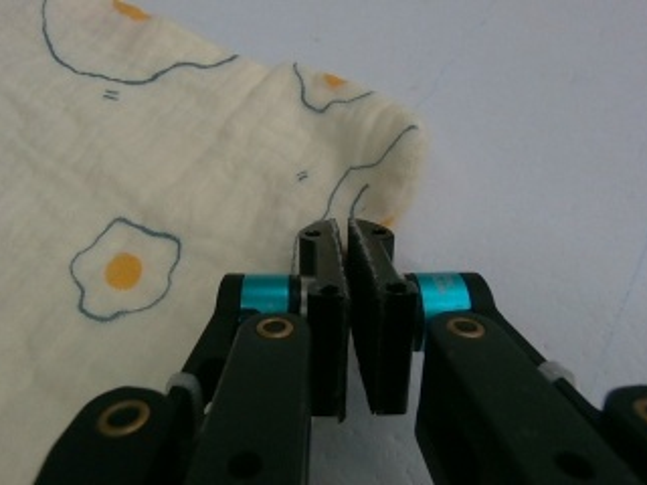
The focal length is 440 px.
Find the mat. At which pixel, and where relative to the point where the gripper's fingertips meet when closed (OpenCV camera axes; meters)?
(243, 168), offset (-0.025, -0.030, 0.012)

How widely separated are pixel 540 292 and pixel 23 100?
163 millimetres

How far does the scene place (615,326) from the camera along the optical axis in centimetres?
10.8

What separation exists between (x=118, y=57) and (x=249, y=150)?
0.203ft

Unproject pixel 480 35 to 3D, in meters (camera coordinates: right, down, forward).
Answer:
(0.053, -0.070, 0.151)

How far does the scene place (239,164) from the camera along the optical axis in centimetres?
12.5

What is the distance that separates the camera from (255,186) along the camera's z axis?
0.122 meters

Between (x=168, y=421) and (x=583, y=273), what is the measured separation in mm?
104

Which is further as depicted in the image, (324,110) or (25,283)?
(324,110)

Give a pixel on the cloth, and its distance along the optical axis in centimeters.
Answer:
(170,152), 12.7 centimeters

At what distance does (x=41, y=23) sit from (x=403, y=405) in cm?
17.4

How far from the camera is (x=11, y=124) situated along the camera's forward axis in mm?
130

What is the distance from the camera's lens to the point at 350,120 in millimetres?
132

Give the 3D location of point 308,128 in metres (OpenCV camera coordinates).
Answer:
(-0.005, -0.034, 0.132)

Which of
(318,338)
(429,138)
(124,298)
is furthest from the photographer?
(429,138)

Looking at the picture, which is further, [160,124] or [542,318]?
[160,124]

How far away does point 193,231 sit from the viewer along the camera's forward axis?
0.115 metres

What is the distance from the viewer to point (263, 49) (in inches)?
5.77

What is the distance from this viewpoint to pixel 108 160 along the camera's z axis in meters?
0.125
